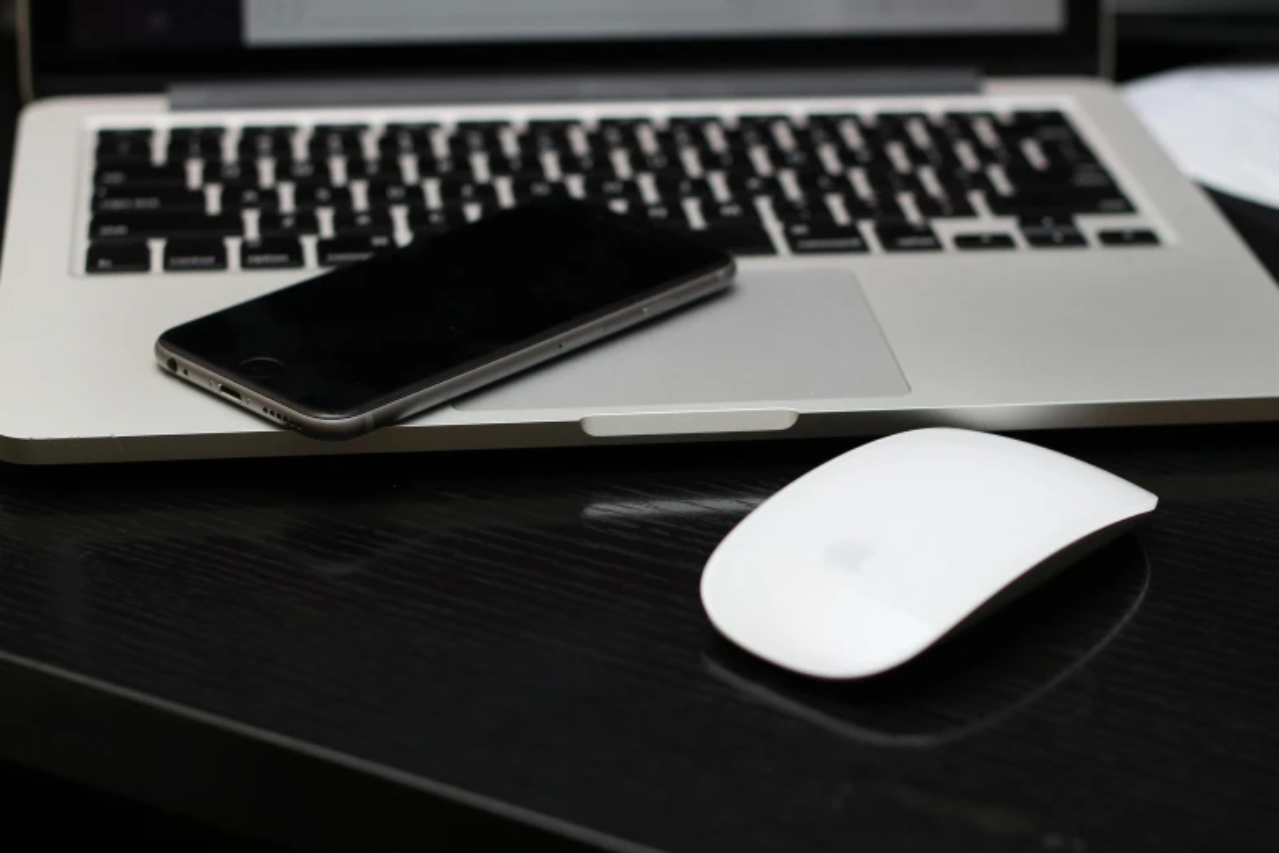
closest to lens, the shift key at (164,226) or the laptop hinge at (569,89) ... the shift key
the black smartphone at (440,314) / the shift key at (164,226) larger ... the black smartphone
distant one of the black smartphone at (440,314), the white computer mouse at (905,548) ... the black smartphone
